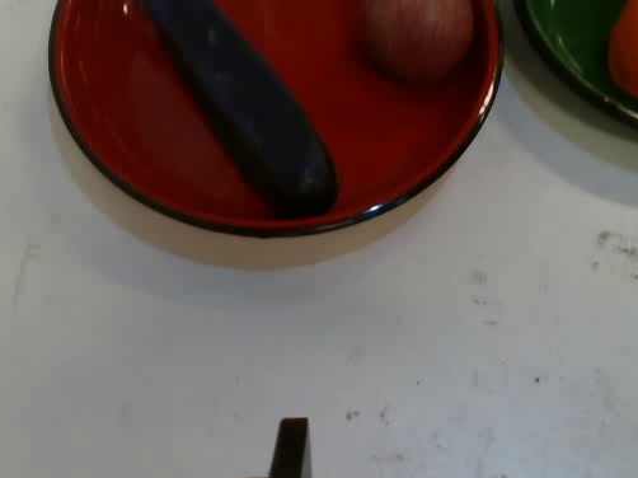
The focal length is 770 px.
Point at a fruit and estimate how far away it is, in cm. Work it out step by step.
Location: (418, 38)
Edges: (365, 41), (472, 41)
Apparent size = 472 − 365 = 107 px
Actual size ≈ 5.9 cm
Depth = focal length × actual size ÷ apparent size = 770 × 5.9 ÷ 107 = 42.5 cm
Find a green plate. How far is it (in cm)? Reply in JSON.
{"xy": [568, 31], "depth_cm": 46.7}
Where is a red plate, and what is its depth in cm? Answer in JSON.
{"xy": [393, 136], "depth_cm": 44.0}
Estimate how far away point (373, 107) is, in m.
0.447
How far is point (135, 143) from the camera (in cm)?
43.1
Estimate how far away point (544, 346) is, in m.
0.396
